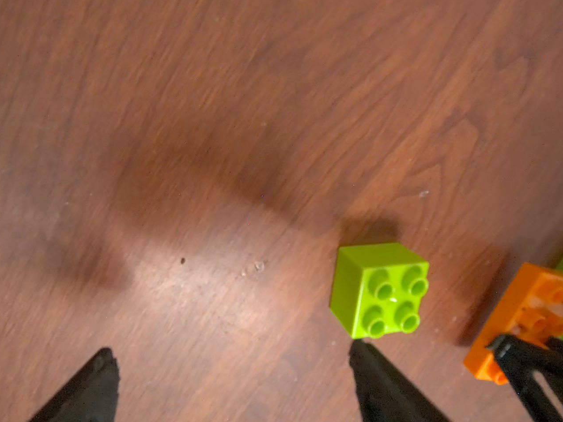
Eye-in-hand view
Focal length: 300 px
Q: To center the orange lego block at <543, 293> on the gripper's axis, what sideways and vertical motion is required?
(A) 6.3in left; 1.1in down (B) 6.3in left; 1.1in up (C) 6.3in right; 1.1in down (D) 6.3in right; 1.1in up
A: C
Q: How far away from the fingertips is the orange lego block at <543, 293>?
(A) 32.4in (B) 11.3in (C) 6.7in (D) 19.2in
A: C
